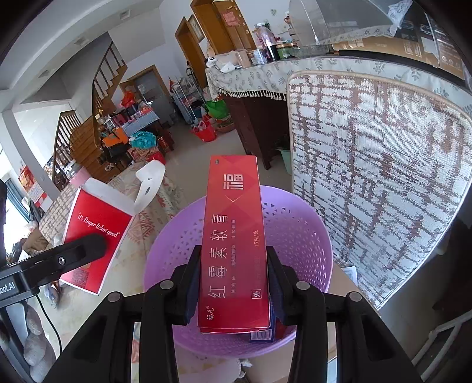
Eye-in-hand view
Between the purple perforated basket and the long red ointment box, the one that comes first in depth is the long red ointment box.
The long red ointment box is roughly 4.0 centimeters across.
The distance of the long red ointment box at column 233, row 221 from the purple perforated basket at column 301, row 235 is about 15.3 centimeters.
